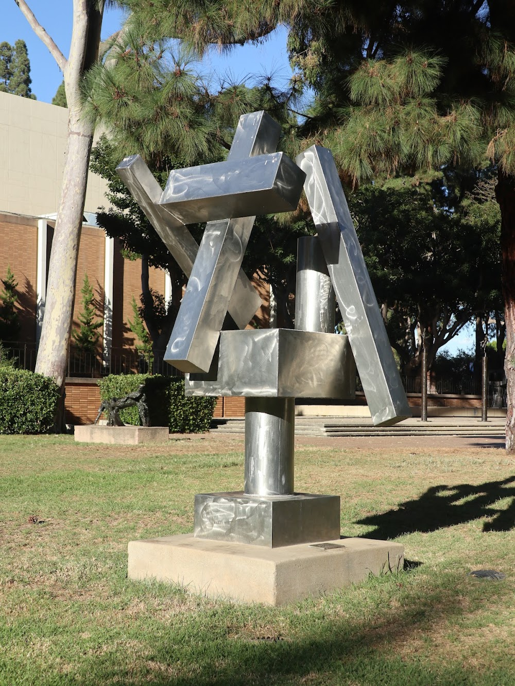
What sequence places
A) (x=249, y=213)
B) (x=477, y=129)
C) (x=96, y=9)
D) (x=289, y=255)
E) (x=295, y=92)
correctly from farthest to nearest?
(x=289, y=255), (x=96, y=9), (x=295, y=92), (x=477, y=129), (x=249, y=213)

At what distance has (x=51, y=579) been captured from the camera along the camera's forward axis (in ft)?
15.6

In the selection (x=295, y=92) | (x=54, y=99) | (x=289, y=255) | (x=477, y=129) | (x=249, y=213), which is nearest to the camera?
(x=249, y=213)

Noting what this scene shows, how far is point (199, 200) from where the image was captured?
14.5 feet

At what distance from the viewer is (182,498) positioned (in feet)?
26.4

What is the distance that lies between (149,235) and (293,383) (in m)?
19.4

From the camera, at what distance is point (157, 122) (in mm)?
10297

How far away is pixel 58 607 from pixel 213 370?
156 cm

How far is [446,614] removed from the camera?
4070 millimetres

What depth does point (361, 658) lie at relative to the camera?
11.0 ft

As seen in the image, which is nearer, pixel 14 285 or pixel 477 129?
pixel 477 129

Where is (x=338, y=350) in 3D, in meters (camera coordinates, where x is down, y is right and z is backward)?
(0.05, 0.50, -4.84)

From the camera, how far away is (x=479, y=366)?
39781 millimetres

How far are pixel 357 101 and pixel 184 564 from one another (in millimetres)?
7232

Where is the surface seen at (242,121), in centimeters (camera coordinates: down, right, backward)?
(-132, -9, -471)

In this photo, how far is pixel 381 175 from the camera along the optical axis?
10.7 m

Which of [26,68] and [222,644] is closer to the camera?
[222,644]

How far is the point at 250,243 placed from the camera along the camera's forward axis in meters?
25.0

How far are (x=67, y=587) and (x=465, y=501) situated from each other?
4.67 m

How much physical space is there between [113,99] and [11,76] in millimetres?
57827

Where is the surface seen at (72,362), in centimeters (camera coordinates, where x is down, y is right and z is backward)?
(65, -604, -2589)

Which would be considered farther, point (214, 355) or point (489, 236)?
point (489, 236)

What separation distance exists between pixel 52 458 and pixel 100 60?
9.06 m
